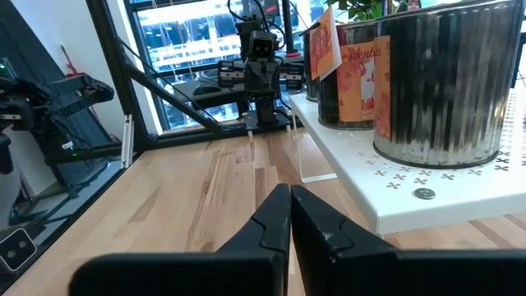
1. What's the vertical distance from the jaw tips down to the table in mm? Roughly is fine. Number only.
191
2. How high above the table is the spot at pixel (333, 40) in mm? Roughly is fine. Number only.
242
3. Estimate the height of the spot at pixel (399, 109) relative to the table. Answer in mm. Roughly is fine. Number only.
199
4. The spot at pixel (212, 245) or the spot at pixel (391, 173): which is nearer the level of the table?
spot at pixel (212, 245)
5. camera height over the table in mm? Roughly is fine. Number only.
252
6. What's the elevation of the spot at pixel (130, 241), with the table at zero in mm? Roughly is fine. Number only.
0
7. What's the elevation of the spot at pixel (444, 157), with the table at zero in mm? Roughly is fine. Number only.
170
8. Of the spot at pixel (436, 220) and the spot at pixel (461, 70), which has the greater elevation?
spot at pixel (461, 70)
